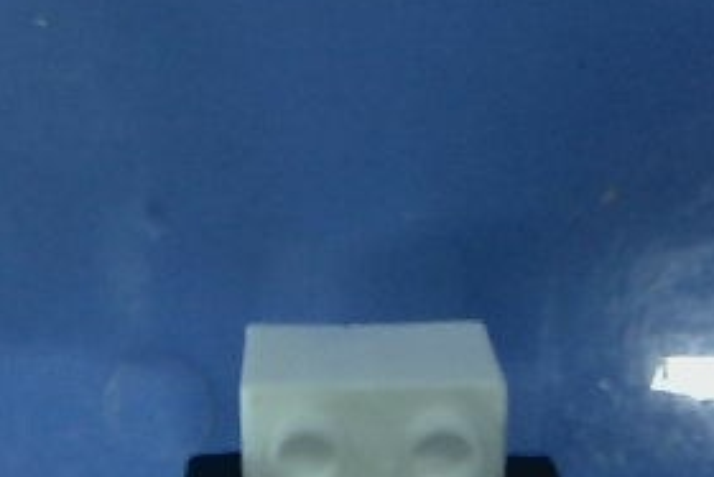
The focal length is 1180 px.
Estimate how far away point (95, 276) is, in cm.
17.7
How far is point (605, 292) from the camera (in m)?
0.174
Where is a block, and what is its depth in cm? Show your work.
Location: (371, 419)
Edge pixels: (244, 473), (501, 470)
Apparent size = sqrt((501 - 244)**2 + (473 - 470)**2) = 257 px
Physical size ~ 3.0 cm
Depth = focal length * physical size / apparent size = 1180 * 3.0 / 257 = 13.8 cm
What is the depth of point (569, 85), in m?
0.170
